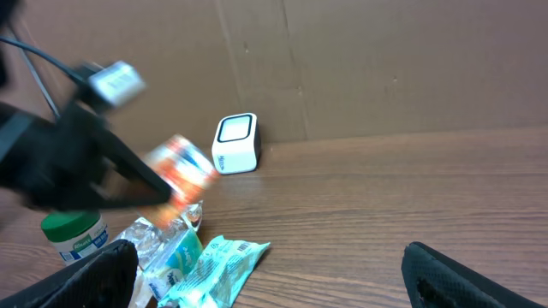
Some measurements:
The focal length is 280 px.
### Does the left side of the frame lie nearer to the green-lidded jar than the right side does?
yes

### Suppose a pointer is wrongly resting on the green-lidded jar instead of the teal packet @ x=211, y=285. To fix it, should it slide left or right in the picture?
right

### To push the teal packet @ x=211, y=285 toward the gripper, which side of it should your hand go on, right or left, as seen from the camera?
left

